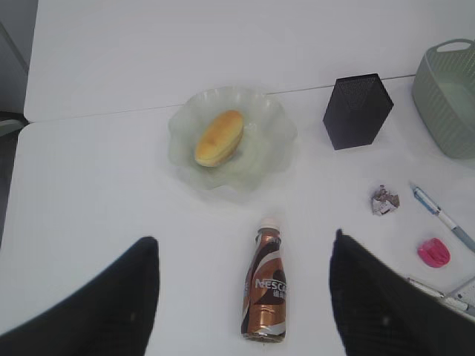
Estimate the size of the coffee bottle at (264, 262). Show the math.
Physical span ≈ 16.5 cm
Edges: (263, 341), (265, 219)
Span in pixels = √((265 - 263)² + (341 - 219)²) = 122 px
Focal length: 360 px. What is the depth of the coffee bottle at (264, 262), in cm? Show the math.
Distance = focal length · physical span / span in pixels = 360 · 16.5 / 122 = 48.7 cm
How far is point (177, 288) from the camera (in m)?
0.533
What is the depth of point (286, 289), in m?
0.535
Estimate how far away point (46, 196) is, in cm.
60.5
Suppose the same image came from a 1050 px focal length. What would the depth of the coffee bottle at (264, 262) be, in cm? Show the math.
Distance = focal length · physical span / span in pixels = 1050 · 16.5 / 122 = 142.0 cm
